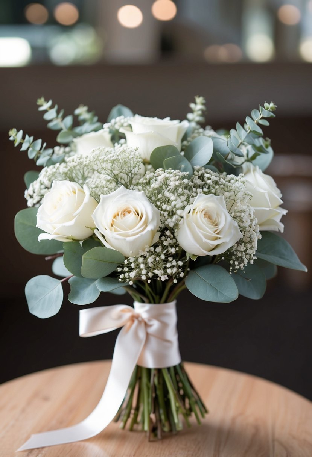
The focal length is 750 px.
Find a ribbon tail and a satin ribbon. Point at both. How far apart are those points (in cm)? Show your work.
Ribbon tail: pixel (110, 394), depth ~ 91.1 cm
Satin ribbon: pixel (128, 352), depth ~ 90.0 cm
Gap in the image plane ~ 5.8 cm
Depth gap = 91.1 - 90.0 = 1.1 cm
Straight-line distance = sqrt(gap in the image plane**2 + depth gap**2) = sqrt(5.8**2 + 1.1**2) = 5.9 cm
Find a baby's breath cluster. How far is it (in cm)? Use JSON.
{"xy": [236, 211], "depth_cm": 81.1}
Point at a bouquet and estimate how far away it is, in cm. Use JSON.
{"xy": [149, 241], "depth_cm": 79.6}
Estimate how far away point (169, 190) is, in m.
0.801
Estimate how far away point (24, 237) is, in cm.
88.9
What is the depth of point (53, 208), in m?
0.821
